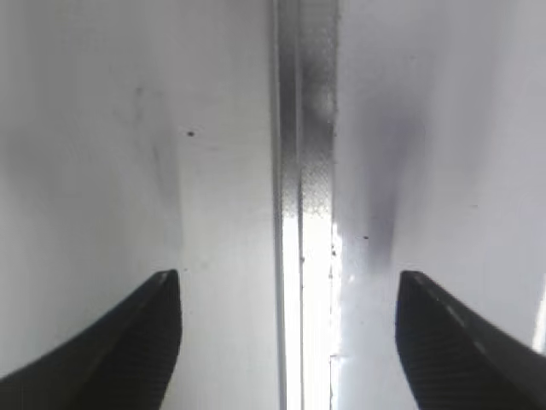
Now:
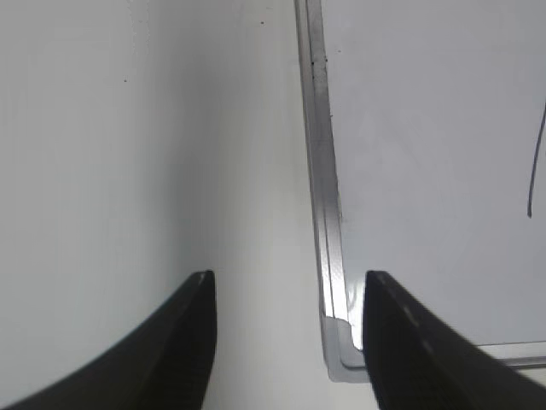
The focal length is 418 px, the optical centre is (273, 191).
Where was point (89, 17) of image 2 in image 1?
out of view
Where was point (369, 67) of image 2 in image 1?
[430, 256]
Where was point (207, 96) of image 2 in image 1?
[66, 288]
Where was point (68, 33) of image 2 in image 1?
out of view
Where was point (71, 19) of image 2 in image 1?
out of view
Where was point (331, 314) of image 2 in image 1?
out of view
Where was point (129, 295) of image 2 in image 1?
out of view
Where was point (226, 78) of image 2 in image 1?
[106, 252]
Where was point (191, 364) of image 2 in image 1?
on the gripper
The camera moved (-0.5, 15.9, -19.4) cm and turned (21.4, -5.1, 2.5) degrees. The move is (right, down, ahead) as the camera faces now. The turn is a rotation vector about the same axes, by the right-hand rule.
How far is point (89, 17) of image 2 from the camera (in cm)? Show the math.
In image 1: out of view, so can't triangulate
Depth ≈ 32.8 cm
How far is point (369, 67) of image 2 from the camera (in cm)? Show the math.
In image 1: (430, 256)
Lens distortion: small
With the camera's turn undone = (430, 256) rotated by (-21.4, 5.1, -2.5) degrees = (508, 432)
Shift in y = 432 - 67 = 365 px
Pixels from centre = 432 - 191 = 241 px
Depth = (focal length * move down - pixels from centre * move ahead) / shift = (418 * 15.9 - 241 * (-19.4)) / 365 = (6646.2 - (-4675.4)) / 365 = 11321.6 / 365 = 31.0 cm
